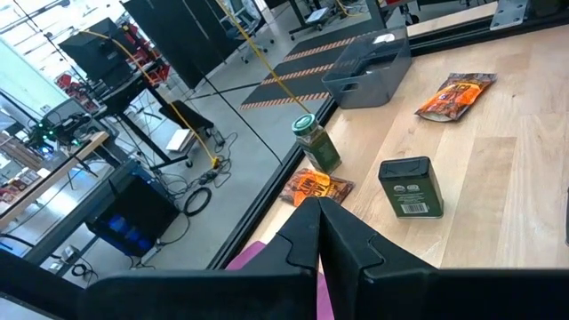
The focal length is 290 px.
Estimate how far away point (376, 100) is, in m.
0.595
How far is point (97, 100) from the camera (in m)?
2.762
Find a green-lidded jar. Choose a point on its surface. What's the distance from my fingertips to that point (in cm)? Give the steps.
Where the fingertips would meet: at (313, 213), depth ≈ 11.0 cm
Green-lidded jar: at (313, 138), depth ≈ 48.5 cm
Ahead = object depth - fingertip depth = 48.5 - 11.0 = 37.5 cm
Right of the fingertips ≈ 3.4 cm
Down from the fingertips ≈ -6.0 cm
Distance = sqrt(ahead^2 + right^2 + down^2) = sqrt(37.5^2 + 3.4^2 + (-6.0)^2) = 38.1 cm
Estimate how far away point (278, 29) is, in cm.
549.8
